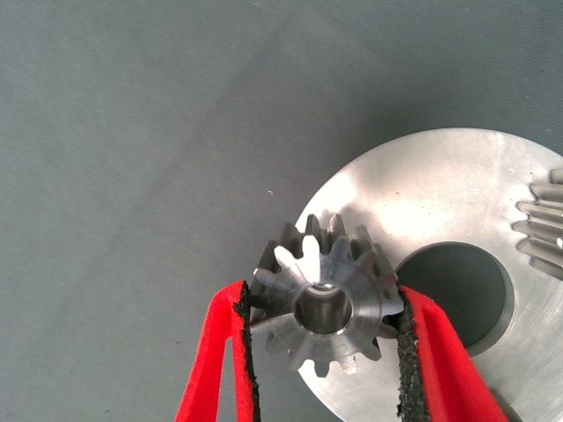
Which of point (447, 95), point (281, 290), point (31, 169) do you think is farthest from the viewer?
point (31, 169)

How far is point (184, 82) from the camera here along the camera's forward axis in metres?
0.141

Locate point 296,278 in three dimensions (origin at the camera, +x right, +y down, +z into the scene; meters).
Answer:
(0.002, 0.016, 0.087)

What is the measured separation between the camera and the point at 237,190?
14.5cm

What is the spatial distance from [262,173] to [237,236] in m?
0.029

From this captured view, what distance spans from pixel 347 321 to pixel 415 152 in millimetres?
74

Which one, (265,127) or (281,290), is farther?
(265,127)

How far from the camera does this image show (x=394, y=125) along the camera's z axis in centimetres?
13.5

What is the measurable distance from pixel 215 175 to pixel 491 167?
0.108 m

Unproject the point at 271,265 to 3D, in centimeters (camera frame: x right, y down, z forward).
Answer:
(-0.4, 1.4, 9.2)

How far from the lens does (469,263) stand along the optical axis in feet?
0.455

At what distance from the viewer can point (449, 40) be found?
12.9 cm

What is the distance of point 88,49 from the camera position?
0.144 m

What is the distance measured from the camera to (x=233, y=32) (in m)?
0.137

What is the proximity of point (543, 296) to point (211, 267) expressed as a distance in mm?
135

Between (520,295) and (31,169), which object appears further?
(31,169)

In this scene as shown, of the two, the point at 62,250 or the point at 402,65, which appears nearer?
the point at 402,65

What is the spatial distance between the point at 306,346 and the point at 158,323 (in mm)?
96

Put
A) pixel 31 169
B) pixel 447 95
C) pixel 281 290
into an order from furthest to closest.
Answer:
pixel 31 169
pixel 447 95
pixel 281 290

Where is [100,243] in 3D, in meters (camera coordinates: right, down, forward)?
(-0.085, 0.013, 0.155)

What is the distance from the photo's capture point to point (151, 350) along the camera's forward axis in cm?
16.0

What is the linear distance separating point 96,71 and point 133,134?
0.031 metres

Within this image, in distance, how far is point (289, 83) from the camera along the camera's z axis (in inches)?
5.40
